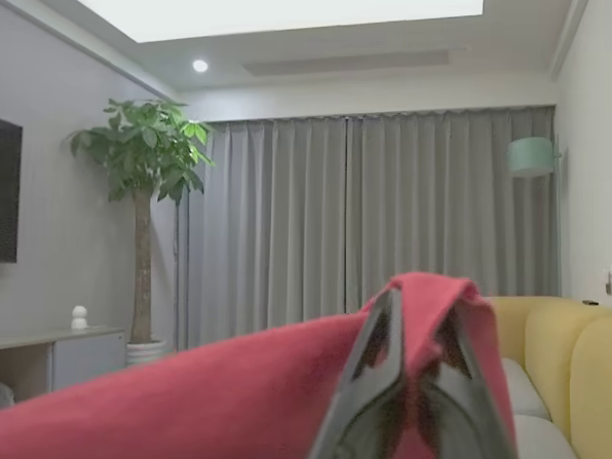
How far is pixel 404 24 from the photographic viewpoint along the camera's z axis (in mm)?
3084

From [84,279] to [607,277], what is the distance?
295.6cm

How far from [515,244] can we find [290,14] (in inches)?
83.49

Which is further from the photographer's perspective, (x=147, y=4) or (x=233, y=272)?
(x=233, y=272)

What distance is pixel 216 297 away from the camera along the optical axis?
411.6 centimetres

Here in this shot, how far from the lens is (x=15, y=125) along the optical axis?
289.8 centimetres

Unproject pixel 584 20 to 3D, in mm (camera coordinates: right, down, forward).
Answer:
(1430, -1098, 2467)

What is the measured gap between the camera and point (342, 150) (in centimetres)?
392.1

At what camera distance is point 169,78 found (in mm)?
4189

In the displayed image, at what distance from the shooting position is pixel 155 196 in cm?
376.0

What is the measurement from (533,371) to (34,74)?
3039 millimetres

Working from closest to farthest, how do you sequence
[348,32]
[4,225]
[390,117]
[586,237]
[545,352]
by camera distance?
[545,352] → [586,237] → [4,225] → [348,32] → [390,117]

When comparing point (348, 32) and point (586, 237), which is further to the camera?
point (348, 32)

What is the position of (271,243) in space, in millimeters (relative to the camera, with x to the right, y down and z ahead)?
(-253, 117, 4026)

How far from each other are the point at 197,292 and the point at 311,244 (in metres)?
0.980

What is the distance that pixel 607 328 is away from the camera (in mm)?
1156

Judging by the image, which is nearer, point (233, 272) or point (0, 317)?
point (0, 317)

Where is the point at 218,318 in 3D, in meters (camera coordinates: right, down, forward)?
(-0.665, 0.699, 4.092)

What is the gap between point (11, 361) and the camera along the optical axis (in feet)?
8.953

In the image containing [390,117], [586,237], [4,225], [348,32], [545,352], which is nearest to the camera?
[545,352]

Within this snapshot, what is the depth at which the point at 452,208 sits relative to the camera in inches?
142.25

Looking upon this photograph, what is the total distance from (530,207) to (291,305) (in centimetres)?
192.6

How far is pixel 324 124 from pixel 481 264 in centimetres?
159.2
